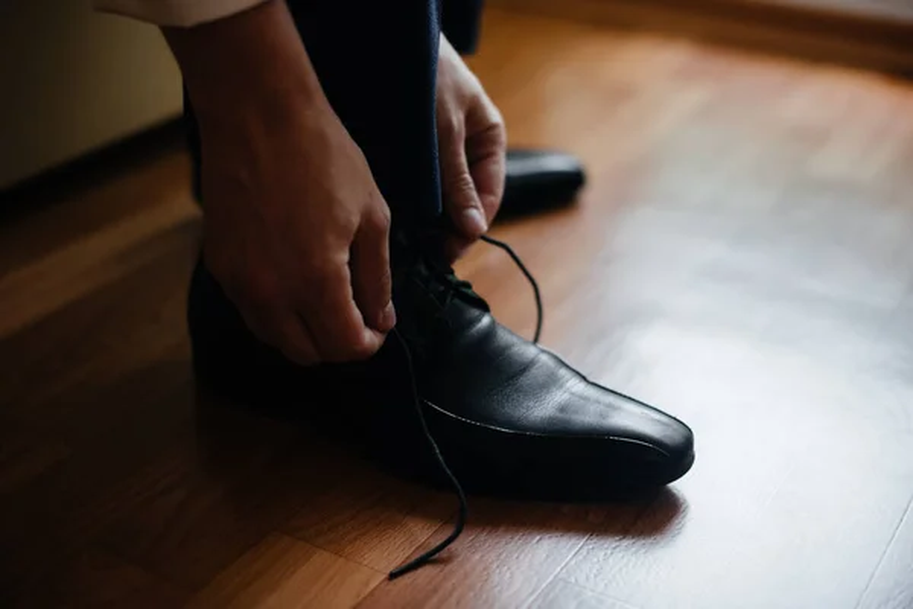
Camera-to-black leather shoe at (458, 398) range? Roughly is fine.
93 cm.
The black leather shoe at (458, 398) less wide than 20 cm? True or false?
True.
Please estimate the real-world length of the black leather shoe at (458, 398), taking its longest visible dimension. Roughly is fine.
27 cm.
